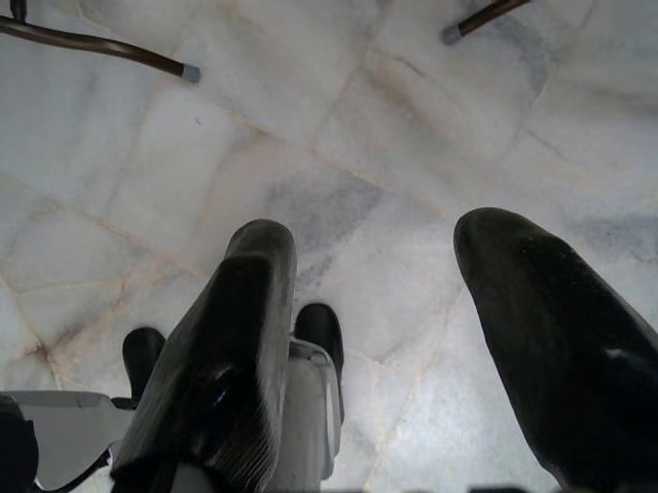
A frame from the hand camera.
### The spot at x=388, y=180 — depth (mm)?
around 657 mm

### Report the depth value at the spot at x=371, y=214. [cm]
around 65.3 cm

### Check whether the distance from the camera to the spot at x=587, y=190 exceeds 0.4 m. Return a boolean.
true

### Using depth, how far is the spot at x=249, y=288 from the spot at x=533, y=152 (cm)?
around 69.9 cm

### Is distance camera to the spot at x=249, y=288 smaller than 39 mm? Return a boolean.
false

